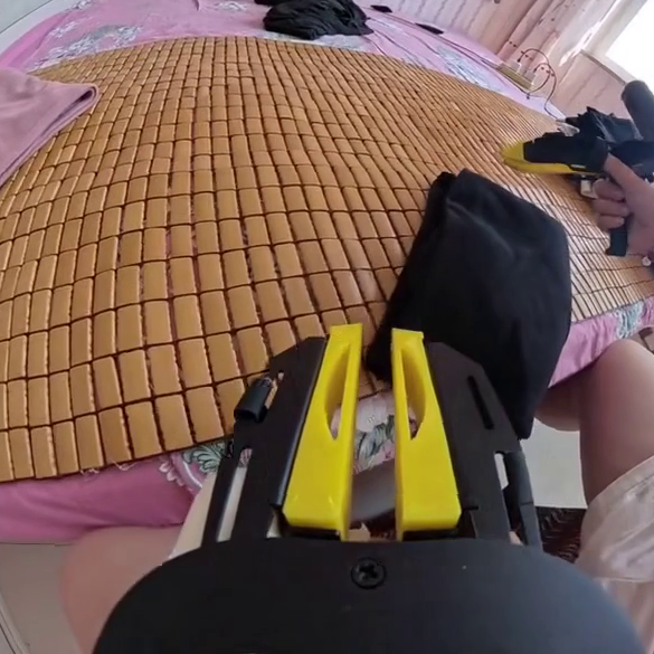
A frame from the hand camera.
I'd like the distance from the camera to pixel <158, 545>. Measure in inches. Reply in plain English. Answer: Pixel <158, 545> lies at roughly 7.6 in from the camera.
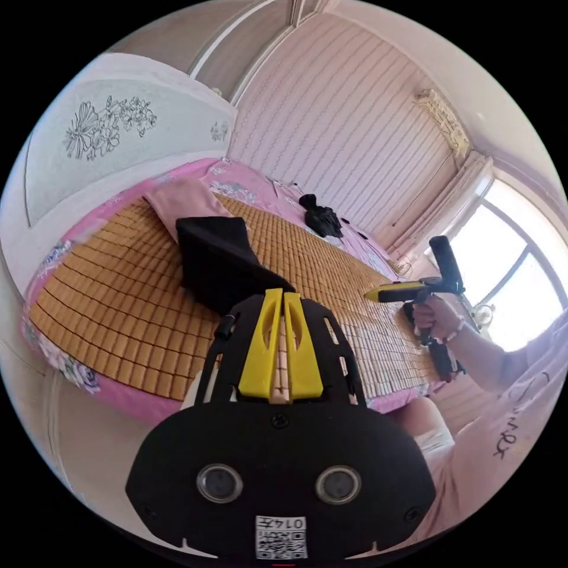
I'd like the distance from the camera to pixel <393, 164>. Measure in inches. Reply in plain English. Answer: Pixel <393, 164> lies at roughly 54.7 in from the camera.
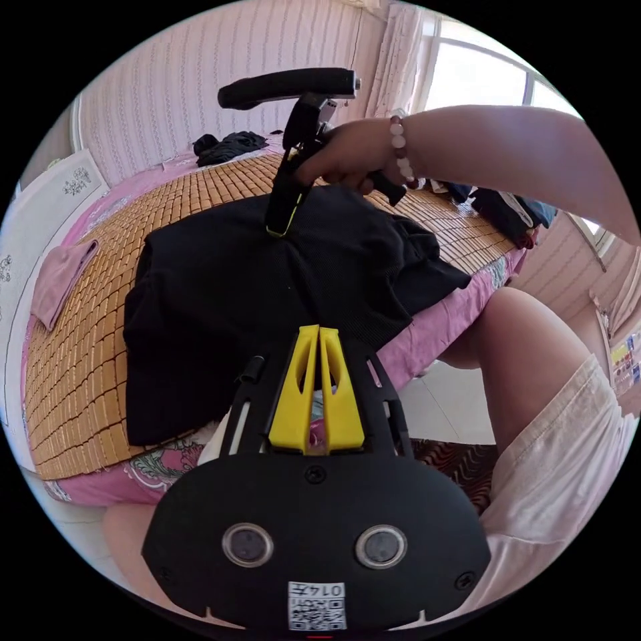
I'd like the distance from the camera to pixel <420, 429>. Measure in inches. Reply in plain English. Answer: Pixel <420, 429> lies at roughly 24.7 in from the camera.
